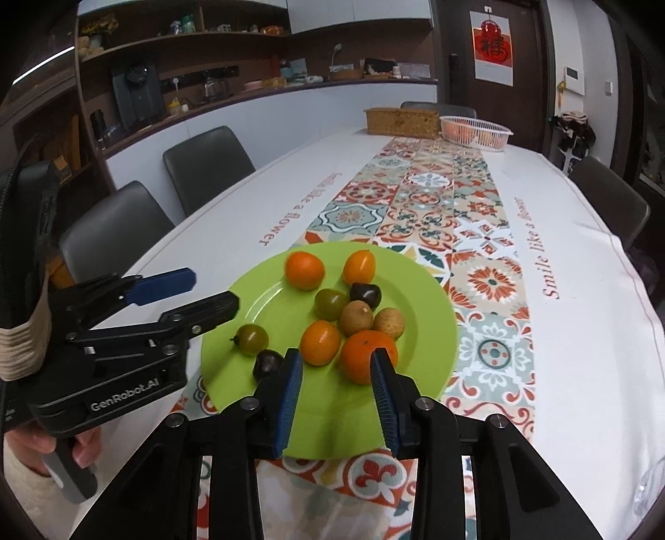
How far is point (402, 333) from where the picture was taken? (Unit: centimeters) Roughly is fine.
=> It's about 20 cm away.
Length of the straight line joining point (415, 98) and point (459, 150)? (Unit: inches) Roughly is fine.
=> My estimate is 45 in.
